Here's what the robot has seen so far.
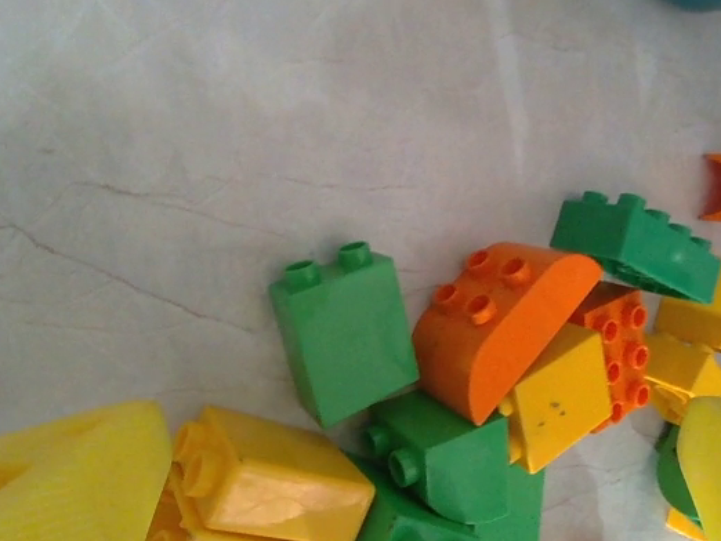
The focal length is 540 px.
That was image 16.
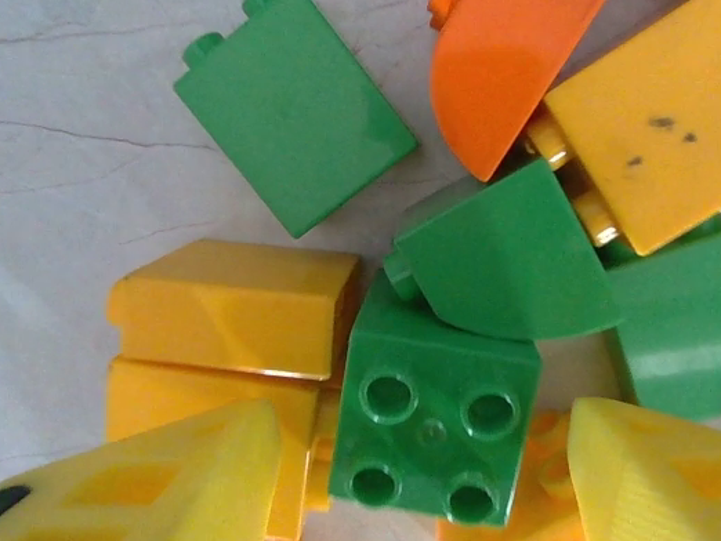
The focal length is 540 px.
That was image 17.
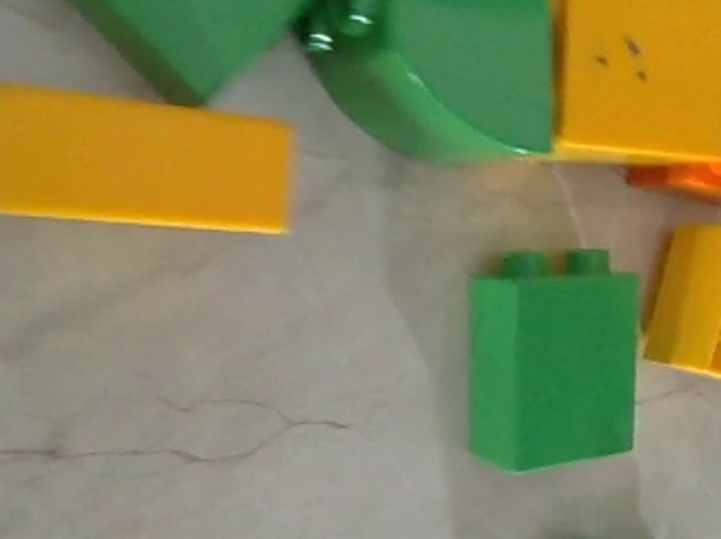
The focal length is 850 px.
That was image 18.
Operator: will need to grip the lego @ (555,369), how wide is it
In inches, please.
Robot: 1.4
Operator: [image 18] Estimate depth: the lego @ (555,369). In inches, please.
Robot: 6.6
